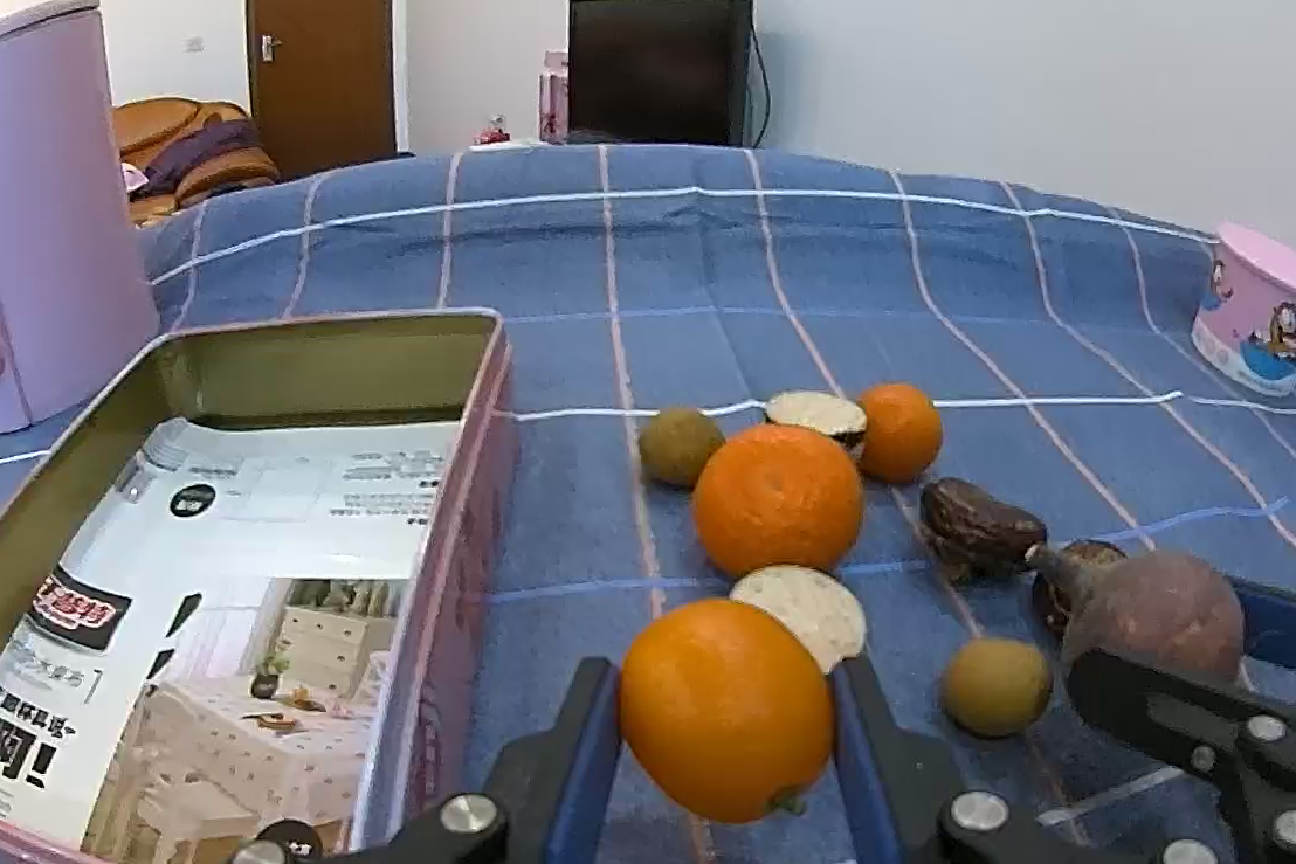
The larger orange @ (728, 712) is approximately 3.2 cm in width.
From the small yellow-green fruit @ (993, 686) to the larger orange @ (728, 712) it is 8.2 cm.
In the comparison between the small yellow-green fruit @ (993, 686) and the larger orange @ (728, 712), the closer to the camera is the larger orange.
